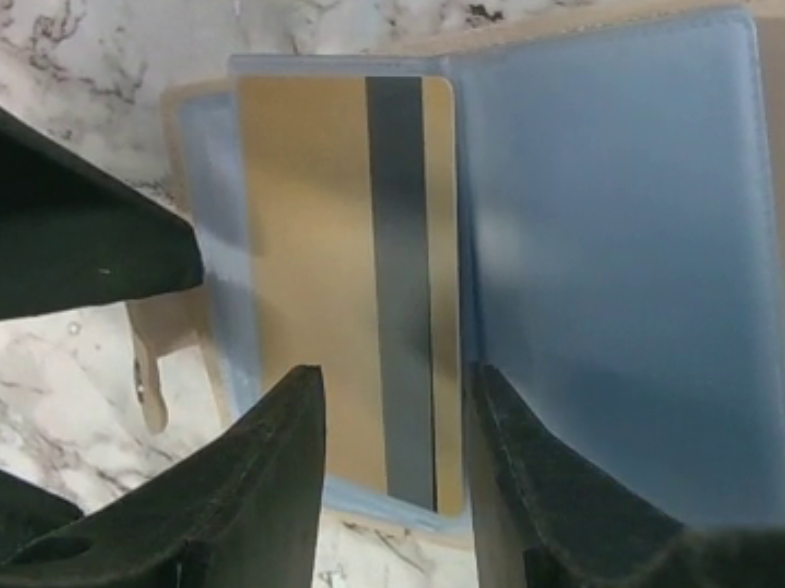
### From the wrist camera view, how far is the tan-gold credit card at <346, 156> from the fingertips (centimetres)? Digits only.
4.5

